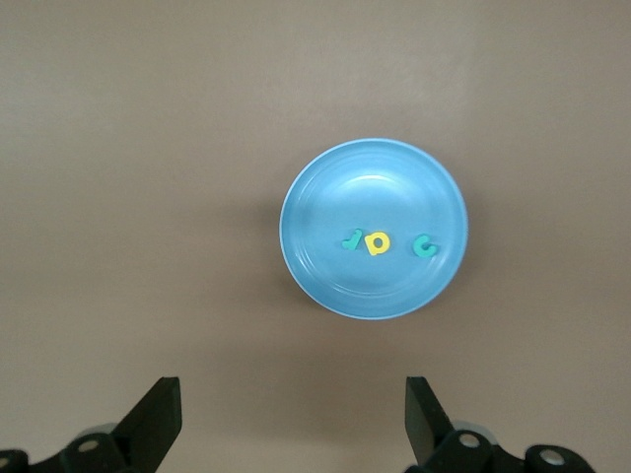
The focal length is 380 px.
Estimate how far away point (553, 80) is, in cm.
37.8
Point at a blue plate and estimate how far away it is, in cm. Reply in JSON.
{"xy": [373, 216], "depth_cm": 42.3}
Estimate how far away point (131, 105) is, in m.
0.421
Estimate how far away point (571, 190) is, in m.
0.401
